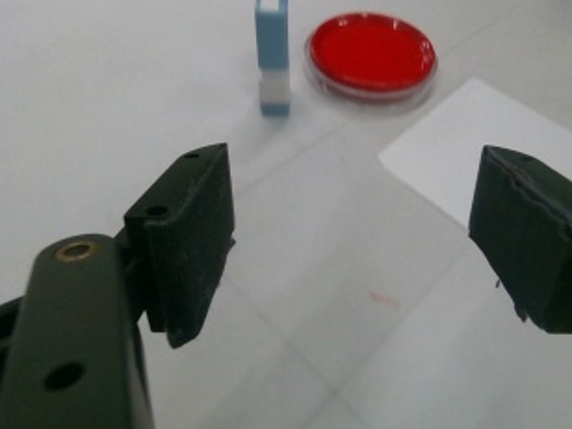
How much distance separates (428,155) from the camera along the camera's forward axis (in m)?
0.21

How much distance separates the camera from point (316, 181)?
0.20m

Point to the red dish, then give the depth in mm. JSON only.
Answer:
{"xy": [372, 52], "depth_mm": 236}

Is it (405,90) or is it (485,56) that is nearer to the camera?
(405,90)

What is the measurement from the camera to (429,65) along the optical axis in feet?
0.74

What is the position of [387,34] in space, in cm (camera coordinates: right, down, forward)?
(6.4, -11.4, 24.8)

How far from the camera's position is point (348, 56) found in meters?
0.23

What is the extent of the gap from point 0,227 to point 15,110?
0.08 meters

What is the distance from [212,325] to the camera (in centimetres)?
16.0

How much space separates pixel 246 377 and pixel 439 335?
0.08 meters

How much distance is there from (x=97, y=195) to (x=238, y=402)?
0.374 ft

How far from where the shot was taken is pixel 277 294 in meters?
0.17

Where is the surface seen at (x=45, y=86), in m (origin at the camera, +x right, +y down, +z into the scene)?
(-0.134, -0.072, 0.239)

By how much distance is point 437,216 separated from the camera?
0.609ft

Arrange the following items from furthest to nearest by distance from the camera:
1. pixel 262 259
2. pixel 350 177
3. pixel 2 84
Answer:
1. pixel 2 84
2. pixel 350 177
3. pixel 262 259

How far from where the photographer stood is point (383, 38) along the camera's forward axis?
24.5 centimetres
